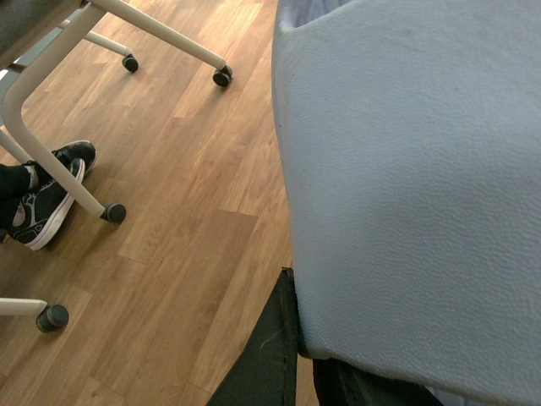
How much further away from here is point (155, 197) than point (376, 127)? Use a full sentence.
Answer: Taking point (376, 127) as the reference, point (155, 197) is farther away by 30.6 inches.
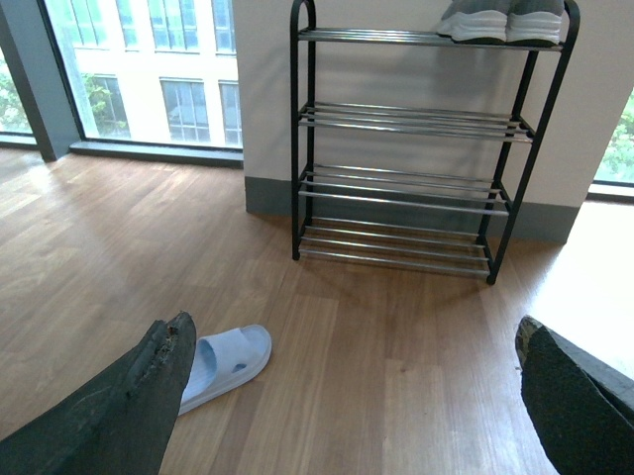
How much further away from here is point (83, 291) than point (175, 451)? Use a full sentence.
Answer: Taking point (175, 451) as the reference, point (83, 291) is farther away by 12.0 inches.
